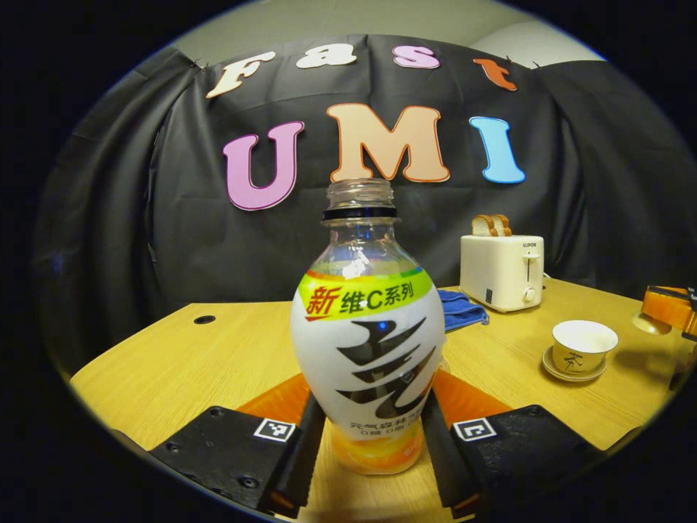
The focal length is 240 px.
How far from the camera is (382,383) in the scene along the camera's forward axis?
71 millimetres

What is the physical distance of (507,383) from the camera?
17.2 cm

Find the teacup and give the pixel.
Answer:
(583, 347)

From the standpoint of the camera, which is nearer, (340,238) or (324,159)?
(340,238)

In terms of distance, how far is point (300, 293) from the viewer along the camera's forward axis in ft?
0.269

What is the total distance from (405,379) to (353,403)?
0.081ft

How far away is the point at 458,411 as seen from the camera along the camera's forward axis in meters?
0.071

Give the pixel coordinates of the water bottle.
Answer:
(368,341)

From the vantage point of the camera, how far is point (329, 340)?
2.80 inches

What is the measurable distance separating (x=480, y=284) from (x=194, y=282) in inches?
30.58

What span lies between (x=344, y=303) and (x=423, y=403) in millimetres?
72

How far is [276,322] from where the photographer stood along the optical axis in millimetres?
447

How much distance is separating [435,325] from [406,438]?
89 millimetres

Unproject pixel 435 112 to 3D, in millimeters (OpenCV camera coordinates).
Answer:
(261, -541, 558)

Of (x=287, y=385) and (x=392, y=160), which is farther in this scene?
(x=392, y=160)

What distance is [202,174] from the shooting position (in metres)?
0.593

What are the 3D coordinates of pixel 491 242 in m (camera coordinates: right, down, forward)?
(0.264, -0.042, 0.371)

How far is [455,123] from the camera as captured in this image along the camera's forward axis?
0.566m

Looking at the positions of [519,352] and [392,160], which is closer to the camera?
[519,352]
